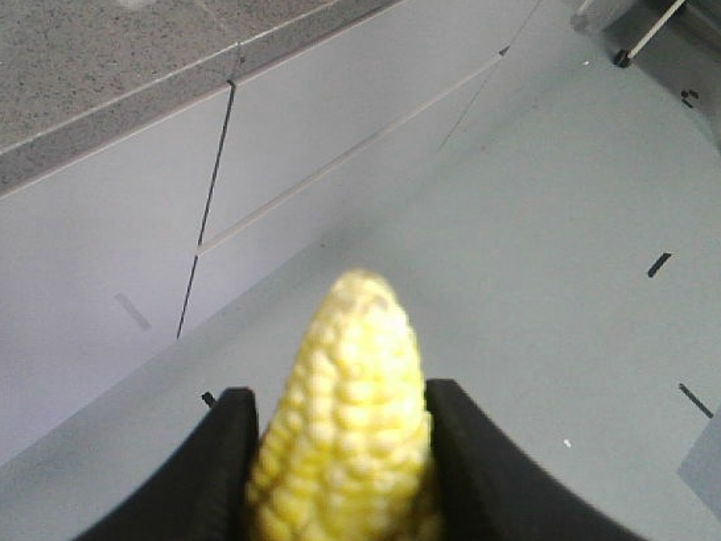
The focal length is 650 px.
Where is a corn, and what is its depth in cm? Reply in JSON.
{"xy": [342, 515], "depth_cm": 8.4}
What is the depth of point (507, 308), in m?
1.58
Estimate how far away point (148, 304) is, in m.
0.90
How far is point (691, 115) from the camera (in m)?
2.19
